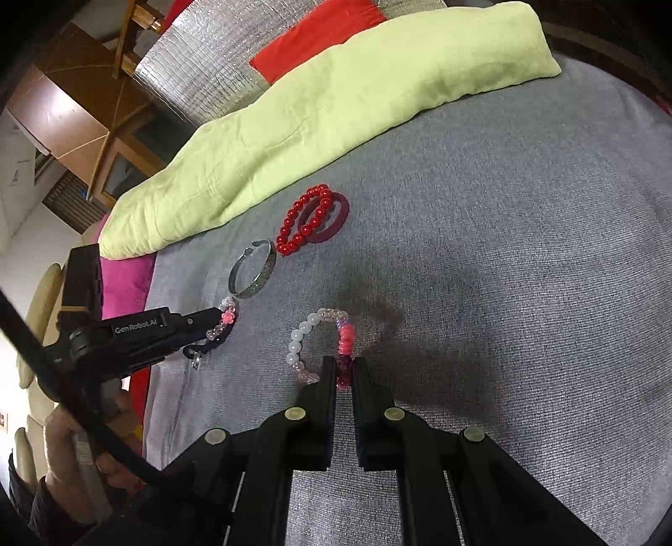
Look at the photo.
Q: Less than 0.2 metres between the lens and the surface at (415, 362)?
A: Yes
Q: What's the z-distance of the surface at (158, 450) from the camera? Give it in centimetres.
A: About 20.9 centimetres
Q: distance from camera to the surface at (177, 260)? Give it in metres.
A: About 0.412 metres
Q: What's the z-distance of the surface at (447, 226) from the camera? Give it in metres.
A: About 0.139 metres
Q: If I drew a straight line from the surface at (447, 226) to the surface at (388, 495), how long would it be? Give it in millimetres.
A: About 146 millimetres
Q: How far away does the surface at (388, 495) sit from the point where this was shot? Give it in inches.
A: About 3.5 inches
